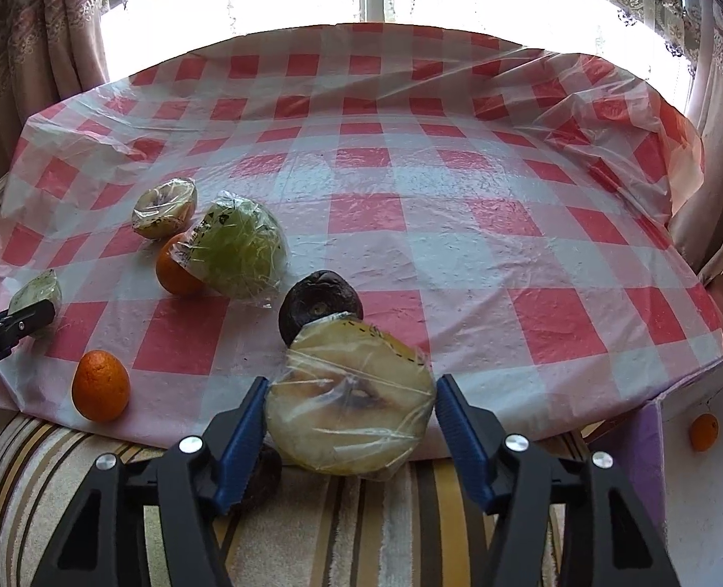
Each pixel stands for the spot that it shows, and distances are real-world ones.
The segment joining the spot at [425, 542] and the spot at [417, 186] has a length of twenty-six centimetres.
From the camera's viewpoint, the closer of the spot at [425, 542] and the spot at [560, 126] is the spot at [425, 542].
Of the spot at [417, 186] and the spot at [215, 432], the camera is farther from the spot at [417, 186].
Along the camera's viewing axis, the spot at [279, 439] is ten centimetres out.
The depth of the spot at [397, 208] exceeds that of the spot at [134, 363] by nine centimetres.
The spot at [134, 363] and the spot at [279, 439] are twelve centimetres apart.
